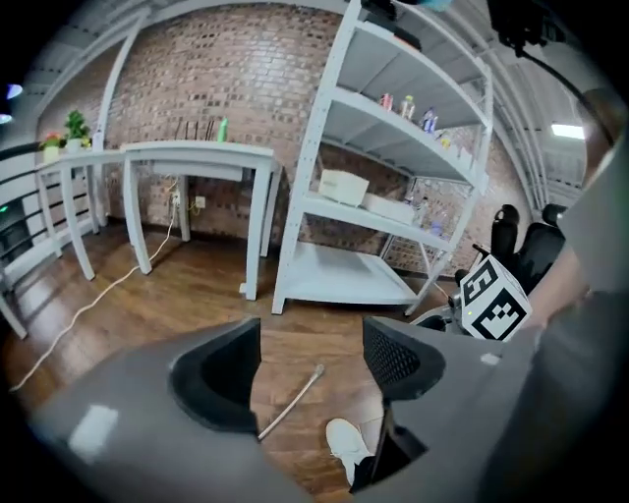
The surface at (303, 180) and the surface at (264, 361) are 71.0cm apart.
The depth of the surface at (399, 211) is 67.7cm.
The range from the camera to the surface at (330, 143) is 94.2cm.
